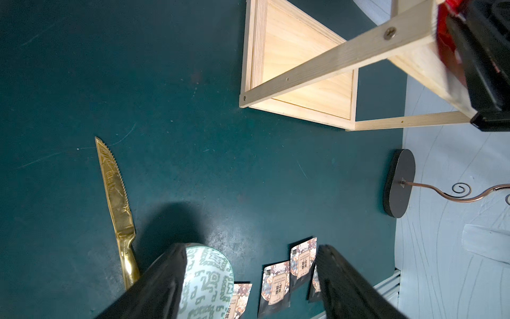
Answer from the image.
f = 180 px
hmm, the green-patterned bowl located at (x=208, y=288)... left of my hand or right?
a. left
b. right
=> a
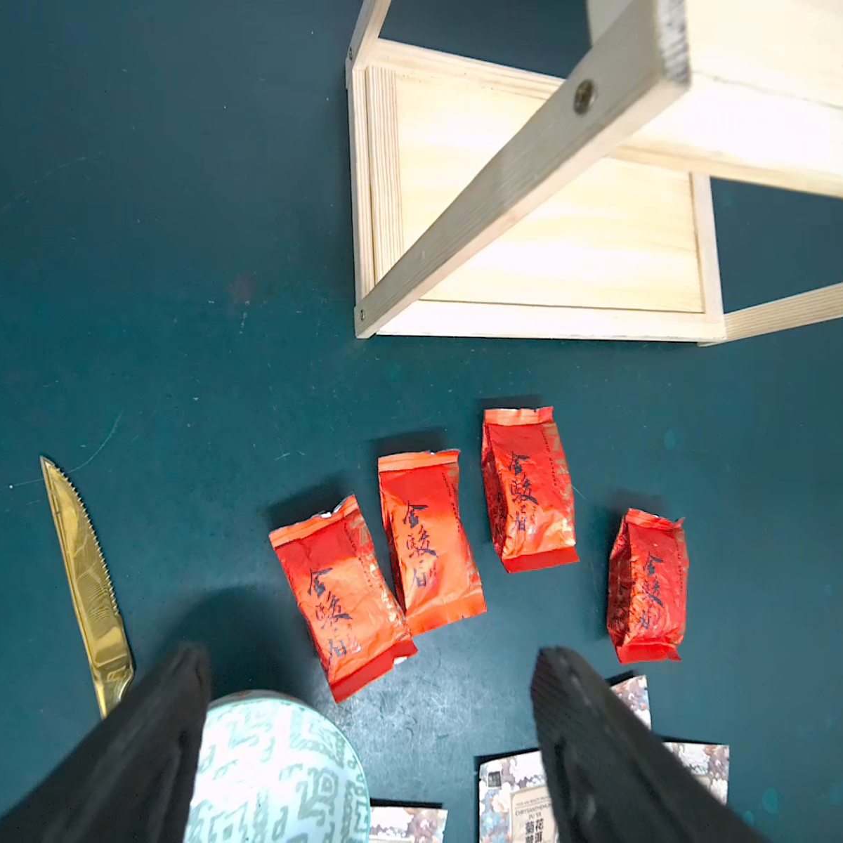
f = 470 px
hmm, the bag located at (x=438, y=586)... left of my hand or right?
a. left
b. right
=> b
